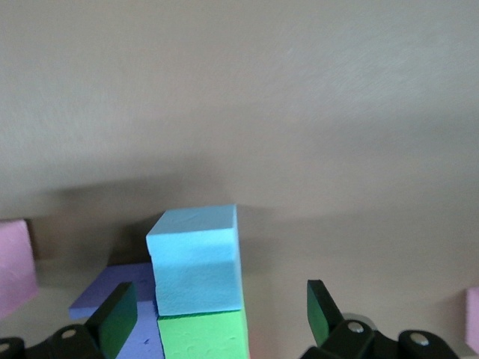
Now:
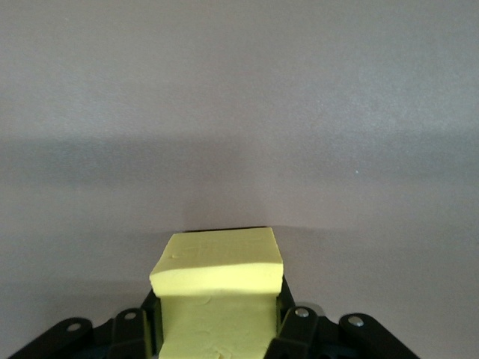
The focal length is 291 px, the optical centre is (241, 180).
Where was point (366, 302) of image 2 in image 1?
[314, 161]
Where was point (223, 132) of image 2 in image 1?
[177, 28]
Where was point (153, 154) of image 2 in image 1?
[123, 54]
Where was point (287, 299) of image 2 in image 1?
on the gripper
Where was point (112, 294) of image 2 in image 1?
[105, 179]
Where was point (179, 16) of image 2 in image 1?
out of view
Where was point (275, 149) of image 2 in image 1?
[222, 37]
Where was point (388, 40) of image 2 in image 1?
out of view
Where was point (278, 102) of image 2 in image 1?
out of view
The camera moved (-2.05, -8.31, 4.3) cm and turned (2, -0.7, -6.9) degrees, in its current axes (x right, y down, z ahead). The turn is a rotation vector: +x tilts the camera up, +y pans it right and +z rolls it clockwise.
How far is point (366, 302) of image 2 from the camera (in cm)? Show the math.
Same point in image 1: (314, 161)
Lens distortion: small
Corrected for the turn = (314, 161) rotated by (-2, 0.7, 6.9) degrees = (319, 180)
Parallax in y = 180 - 302 = -122 px
Pixels from centre = 180 - 180 = 0 px
Depth = (focal length × move down - pixels from centre × move ahead) / parallax = (291 × (-8.31) - 0 × 4.3) / (-122) = (-2418.21 - 0) / (-122) = -2418.21 / (-122) = 19.8 cm
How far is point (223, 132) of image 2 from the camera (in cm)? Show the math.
Same point in image 1: (177, 28)
Lens distortion: small
Corrected for the turn = (177, 28) rotated by (-2, 0.7, 6.9) degrees = (200, 35)
Parallax in y = 35 - 132 = -97 px
Pixels from centre = 35 - 180 = -145 px
Depth = (focal length × move down - pixels from centre × move ahead) / parallax = (291 × (-8.31) - (-145) × 4.3) / (-97) = (-2418.21 - (-623.5)) / (-97) = -1794.71 / (-97) = 18.5 cm
